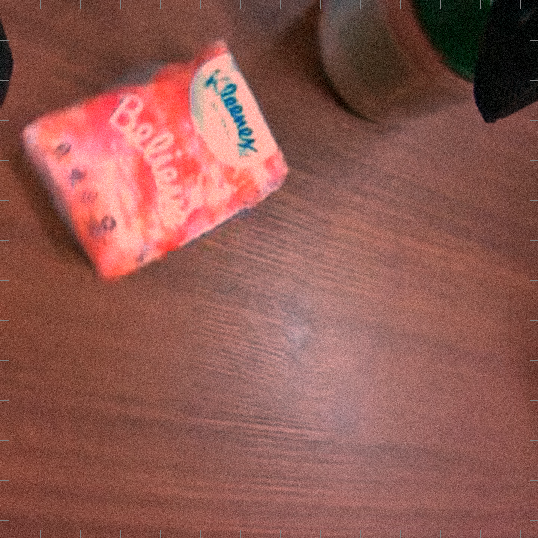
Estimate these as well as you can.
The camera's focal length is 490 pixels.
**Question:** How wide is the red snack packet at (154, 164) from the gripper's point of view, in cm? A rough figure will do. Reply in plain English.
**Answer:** 7cm

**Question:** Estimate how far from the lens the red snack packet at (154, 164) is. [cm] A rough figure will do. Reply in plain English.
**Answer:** Its depth is about 15cm.

